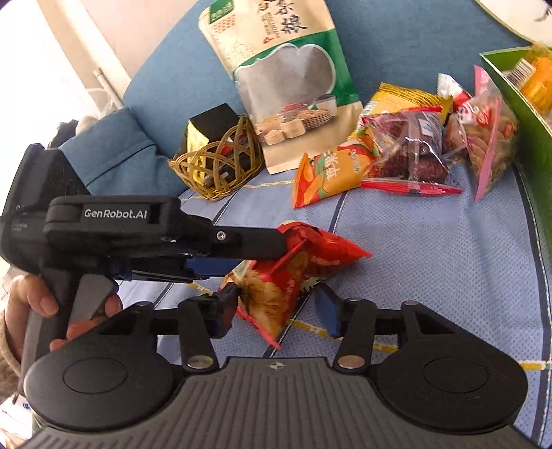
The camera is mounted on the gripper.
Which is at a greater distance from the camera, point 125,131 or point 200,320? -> point 125,131
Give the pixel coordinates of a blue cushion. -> 117,145
